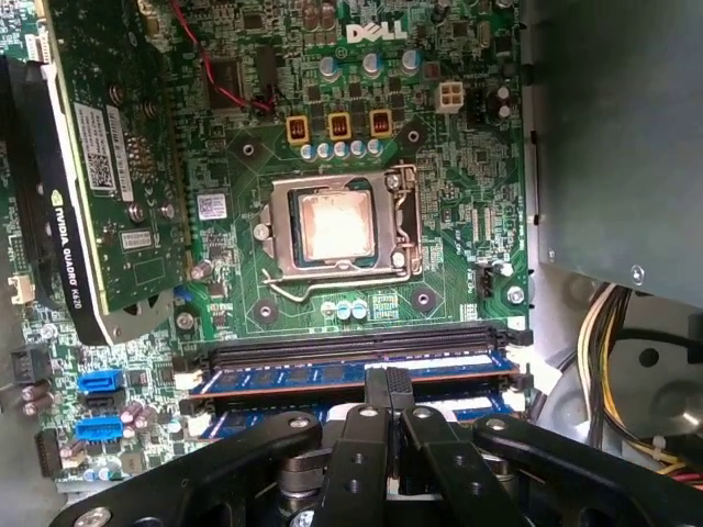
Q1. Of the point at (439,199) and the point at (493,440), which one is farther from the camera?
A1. The point at (439,199).

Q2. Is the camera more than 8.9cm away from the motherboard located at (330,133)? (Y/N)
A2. Y.

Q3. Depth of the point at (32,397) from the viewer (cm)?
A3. Approx. 20.2cm.

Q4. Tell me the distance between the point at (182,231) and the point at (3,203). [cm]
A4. Approx. 8.9cm.

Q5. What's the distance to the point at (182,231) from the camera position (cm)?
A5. Approx. 19.2cm.

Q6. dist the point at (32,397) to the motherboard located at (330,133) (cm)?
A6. Approx. 18.6cm.

